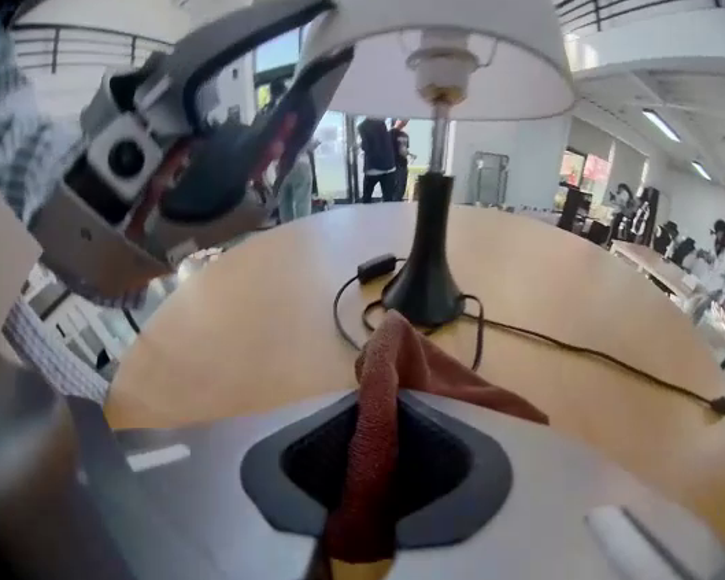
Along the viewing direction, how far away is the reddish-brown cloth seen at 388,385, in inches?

Roughly 3.6 inches.

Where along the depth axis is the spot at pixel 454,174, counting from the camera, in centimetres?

Its depth is about 288.5 centimetres.

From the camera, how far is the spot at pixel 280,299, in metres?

The depth is 0.242 metres.

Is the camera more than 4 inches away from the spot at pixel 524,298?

yes

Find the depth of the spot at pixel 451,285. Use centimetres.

Roughly 18.6 centimetres from the viewpoint.

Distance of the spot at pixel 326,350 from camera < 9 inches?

yes

